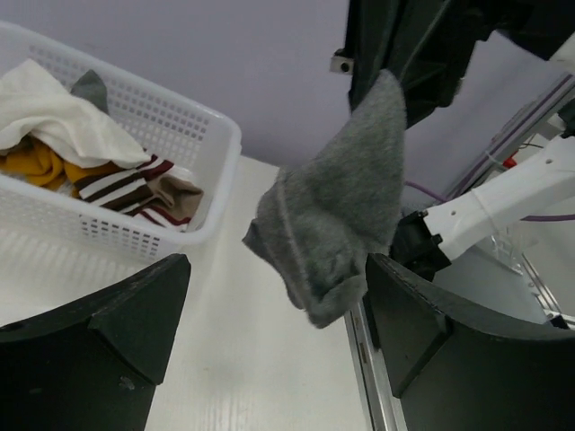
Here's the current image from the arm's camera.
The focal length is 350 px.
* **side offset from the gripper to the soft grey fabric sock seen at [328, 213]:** Right: 2.2 cm.
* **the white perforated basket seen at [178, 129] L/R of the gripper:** Left.
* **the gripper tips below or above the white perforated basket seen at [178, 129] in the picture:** Below.
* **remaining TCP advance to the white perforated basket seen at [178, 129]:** 36.4 cm.
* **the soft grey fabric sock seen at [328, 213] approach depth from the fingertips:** 1.4 cm.
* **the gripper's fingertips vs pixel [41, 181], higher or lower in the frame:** Lower.
